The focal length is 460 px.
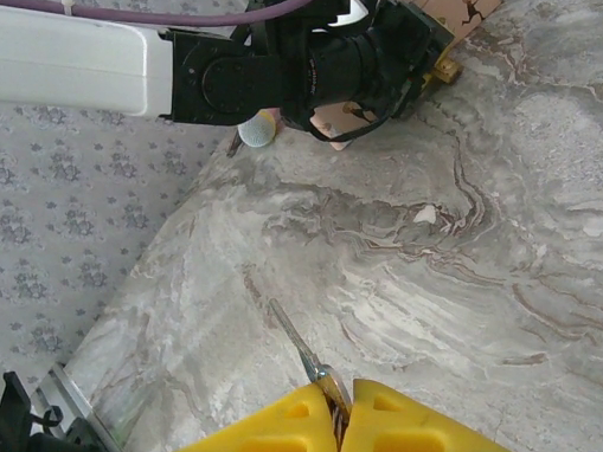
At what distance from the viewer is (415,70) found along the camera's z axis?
0.402 m

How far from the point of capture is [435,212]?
1.177 feet

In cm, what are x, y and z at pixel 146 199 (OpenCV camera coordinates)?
(-26.3, -4.5, 80.8)

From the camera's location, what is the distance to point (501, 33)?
1.451 feet

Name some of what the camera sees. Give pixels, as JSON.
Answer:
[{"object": "thin metal key", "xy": [301, 346]}]

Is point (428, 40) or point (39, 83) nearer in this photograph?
point (39, 83)

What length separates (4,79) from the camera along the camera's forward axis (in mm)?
279

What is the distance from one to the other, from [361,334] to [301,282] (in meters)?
0.103

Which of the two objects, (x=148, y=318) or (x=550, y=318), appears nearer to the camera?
(x=550, y=318)

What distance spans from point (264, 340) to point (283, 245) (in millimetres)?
110

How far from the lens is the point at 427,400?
269 mm

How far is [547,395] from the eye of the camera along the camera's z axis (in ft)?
0.734

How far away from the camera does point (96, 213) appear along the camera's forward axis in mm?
761

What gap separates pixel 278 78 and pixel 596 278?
234mm

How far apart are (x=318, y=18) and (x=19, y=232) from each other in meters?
0.585

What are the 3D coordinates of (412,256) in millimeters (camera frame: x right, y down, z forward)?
(85, 23, 348)

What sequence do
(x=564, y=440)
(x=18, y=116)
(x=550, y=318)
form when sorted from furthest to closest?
(x=18, y=116) > (x=550, y=318) > (x=564, y=440)

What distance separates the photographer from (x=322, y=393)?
0.281ft
